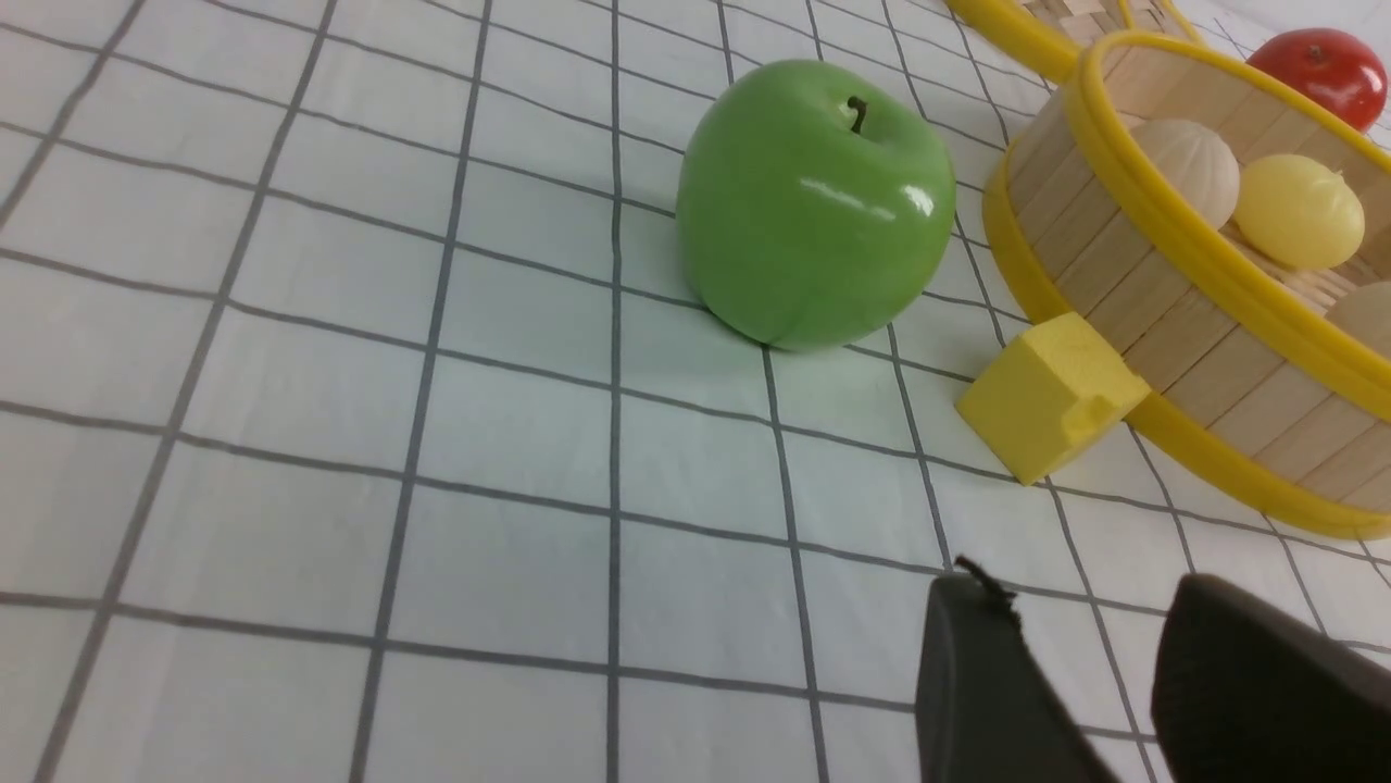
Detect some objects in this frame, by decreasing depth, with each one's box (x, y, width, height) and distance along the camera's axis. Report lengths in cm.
- red apple: [1246, 28, 141, 104], 51.6 cm
- yellow egg: [1233, 154, 131, 116], 40.3 cm
- round wooden basket: [983, 32, 408, 506], 31.4 cm
- yellow block: [956, 312, 194, 173], 28.0 cm
- green apple: [676, 61, 279, 289], 24.3 cm

